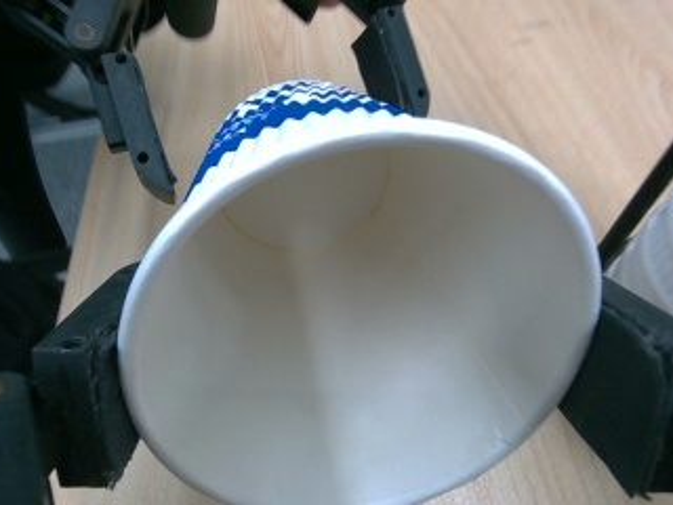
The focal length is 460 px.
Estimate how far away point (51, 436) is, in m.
0.06
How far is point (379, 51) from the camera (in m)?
0.15
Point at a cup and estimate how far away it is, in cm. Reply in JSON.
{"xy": [360, 316], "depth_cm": 10.2}
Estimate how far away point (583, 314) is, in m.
0.07
